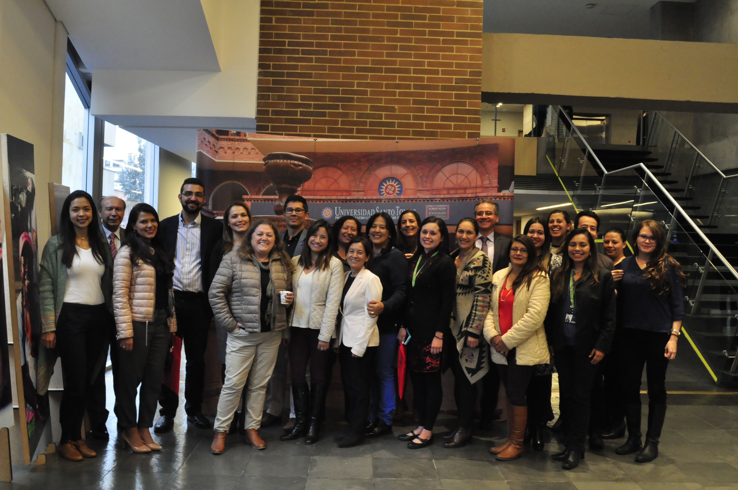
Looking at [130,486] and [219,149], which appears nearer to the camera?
[130,486]

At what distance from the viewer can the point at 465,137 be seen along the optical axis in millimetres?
5582

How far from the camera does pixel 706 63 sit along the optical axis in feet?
20.3

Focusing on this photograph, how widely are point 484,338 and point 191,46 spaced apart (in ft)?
11.6

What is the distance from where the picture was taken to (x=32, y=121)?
4.09 meters

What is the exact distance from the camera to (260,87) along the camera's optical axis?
5.36 meters

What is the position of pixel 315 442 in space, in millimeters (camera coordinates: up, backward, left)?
(-1363, -3652, 372)

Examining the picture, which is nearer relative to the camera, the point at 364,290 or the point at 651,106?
the point at 364,290

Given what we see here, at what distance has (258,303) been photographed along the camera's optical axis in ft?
11.3

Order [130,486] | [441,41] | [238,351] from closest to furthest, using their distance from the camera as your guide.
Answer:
[130,486], [238,351], [441,41]

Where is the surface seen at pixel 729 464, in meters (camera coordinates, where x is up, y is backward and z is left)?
(-1.46, -3.53, -2.40)

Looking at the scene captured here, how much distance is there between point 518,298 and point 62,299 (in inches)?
111

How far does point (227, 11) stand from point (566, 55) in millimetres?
3700

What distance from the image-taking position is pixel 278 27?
545 centimetres

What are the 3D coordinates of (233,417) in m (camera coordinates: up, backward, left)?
(-1.23, -3.78, 0.96)

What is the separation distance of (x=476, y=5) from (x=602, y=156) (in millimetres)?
5665

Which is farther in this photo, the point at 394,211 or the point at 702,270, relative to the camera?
the point at 702,270

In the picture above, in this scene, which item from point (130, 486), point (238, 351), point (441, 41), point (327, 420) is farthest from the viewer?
point (441, 41)

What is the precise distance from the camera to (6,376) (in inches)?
113

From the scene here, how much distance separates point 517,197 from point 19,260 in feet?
30.9

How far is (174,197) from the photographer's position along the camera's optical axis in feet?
26.7

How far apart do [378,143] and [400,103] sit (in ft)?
2.73

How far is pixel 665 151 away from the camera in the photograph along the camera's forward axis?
400 inches
